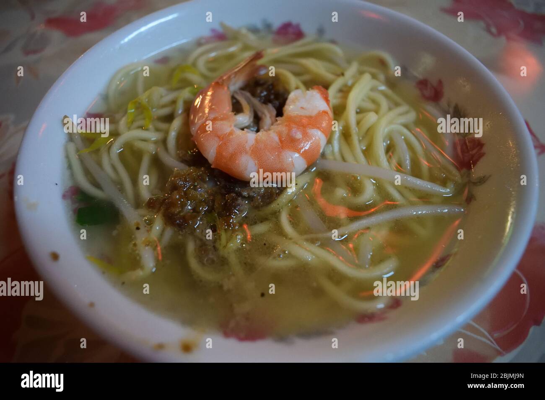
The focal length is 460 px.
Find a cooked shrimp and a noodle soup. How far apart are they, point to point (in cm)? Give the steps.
Cooked shrimp: at (266, 143), depth ~ 14.8 cm
Noodle soup: at (268, 229), depth ~ 15.1 cm
Difference in the image plane ~ 2.8 cm
Depth difference = 15.1 - 14.8 = 0.3 cm
Distance = sqrt(difference in the image plane**2 + depth difference**2) = sqrt(2.8**2 + 0.3**2) = 2.8 cm
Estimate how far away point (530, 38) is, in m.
0.224
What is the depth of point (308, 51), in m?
0.206
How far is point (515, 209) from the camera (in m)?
0.129
